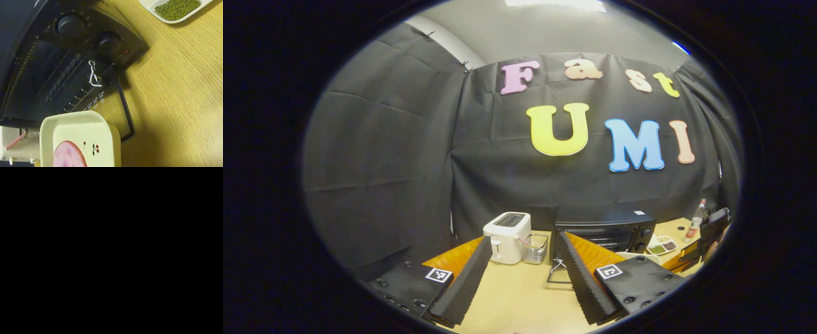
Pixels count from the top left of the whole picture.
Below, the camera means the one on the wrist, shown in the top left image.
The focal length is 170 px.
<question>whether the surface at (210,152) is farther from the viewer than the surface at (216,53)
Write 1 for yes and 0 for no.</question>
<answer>0</answer>
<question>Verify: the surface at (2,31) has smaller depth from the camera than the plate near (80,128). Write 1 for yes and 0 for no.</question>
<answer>0</answer>
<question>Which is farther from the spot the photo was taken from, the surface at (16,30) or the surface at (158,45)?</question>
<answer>The surface at (16,30).</answer>
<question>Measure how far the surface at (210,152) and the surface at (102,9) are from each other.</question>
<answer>About 261 millimetres.</answer>
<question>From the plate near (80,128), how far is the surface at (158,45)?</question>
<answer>It comes to 199 millimetres.</answer>
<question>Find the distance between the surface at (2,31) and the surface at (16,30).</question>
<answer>Around 59 millimetres, point to point.</answer>
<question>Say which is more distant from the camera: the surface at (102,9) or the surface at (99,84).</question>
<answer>The surface at (99,84) is farther.</answer>
